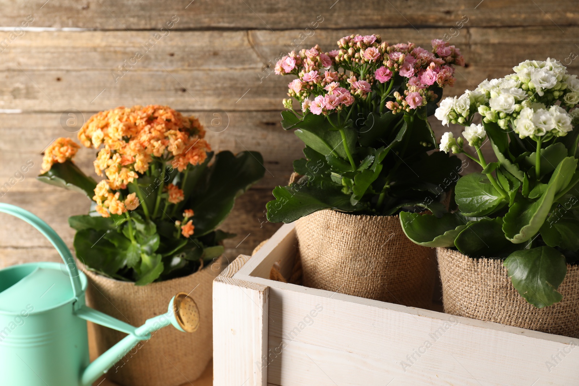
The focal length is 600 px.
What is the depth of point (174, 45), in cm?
72.4
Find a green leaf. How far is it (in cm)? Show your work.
Location: (305, 202)
Endpoints: (266, 205), (349, 198)
Span in pixels = √((349 − 266)² + (205 − 198)²) = 83 px
True span ≈ 7.2 cm
Depth = focal length × true span ÷ span in pixels = 600 × 7.2 ÷ 83 = 52.0 cm
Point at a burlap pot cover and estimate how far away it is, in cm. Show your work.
Location: (364, 257)
Endpoints: (296, 234), (434, 280)
Span in pixels = √((434 − 296)² + (280 − 234)²) = 145 px
True span ≈ 13.0 cm
Depth = focal length × true span ÷ span in pixels = 600 × 13.0 ÷ 145 = 53.8 cm
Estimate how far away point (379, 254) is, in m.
0.530
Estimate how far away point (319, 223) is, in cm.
54.2
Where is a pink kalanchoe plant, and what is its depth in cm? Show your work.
Location: (364, 127)
Endpoints: (292, 220), (406, 43)
Span in pixels = √((406 − 292)² + (220 − 43)²) = 211 px
True span ≈ 18.1 cm
Depth = focal length × true span ÷ span in pixels = 600 × 18.1 ÷ 211 = 51.5 cm
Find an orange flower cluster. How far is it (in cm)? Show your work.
Location: (142, 140)
Endpoints: (83, 144), (203, 137)
Span in pixels = √((203 − 83)² + (144 − 137)²) = 120 px
True span ≈ 12.3 cm
Depth = focal length × true span ÷ span in pixels = 600 × 12.3 ÷ 120 = 61.5 cm
